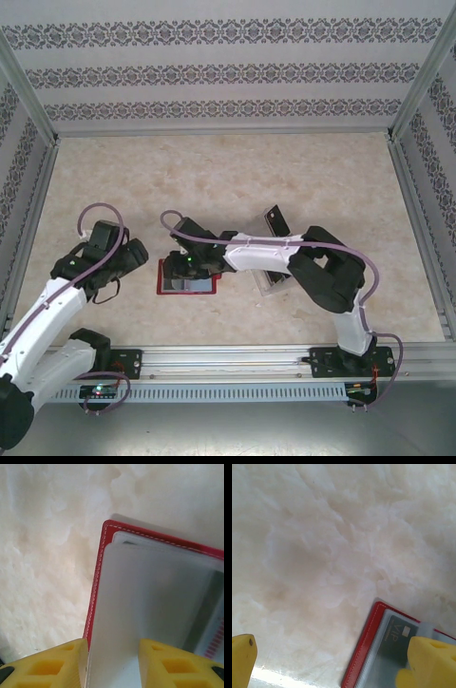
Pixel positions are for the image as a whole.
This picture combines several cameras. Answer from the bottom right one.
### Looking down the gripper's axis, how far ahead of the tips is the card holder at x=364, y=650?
Roughly 7.5 cm ahead of the tips.

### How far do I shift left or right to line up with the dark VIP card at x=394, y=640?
It comes to 6.9 cm right.

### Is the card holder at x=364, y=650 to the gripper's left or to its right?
Hmm, right.

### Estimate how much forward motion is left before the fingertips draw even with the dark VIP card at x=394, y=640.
Around 8.3 cm to go.

